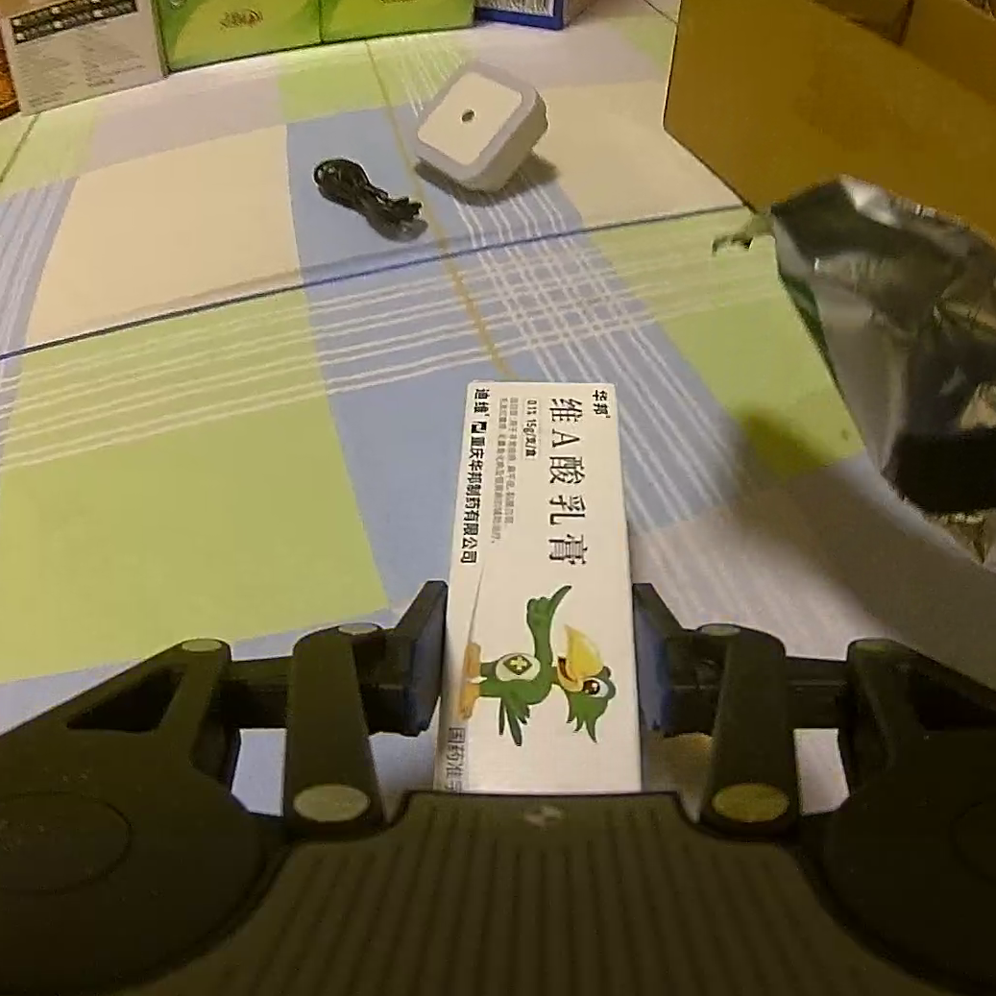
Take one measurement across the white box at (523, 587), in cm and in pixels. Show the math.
Actual size ≈ 3.6 cm
Edge pixels: (449, 586), (630, 589)
Size in the image = √((630 - 449)² + (589 - 586)²) = 181 px
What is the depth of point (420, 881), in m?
0.050
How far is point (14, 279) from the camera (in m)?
0.304
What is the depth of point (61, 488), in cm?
22.8
